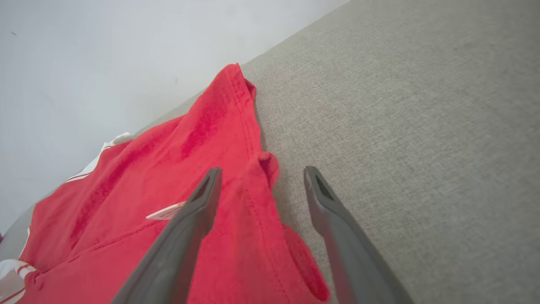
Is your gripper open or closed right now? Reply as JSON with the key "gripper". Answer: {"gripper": "open"}
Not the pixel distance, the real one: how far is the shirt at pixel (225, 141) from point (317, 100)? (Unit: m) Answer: 0.099 m
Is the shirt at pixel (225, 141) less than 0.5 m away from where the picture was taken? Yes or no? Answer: Yes
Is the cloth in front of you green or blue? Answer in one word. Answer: Red
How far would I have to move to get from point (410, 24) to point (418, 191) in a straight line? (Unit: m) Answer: 0.188 m
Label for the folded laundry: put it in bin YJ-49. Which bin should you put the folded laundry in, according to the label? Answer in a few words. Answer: Bin YJ-49
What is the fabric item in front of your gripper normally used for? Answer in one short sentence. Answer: It is normally worn as clothing.
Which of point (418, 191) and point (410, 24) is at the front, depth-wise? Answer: Point (418, 191)
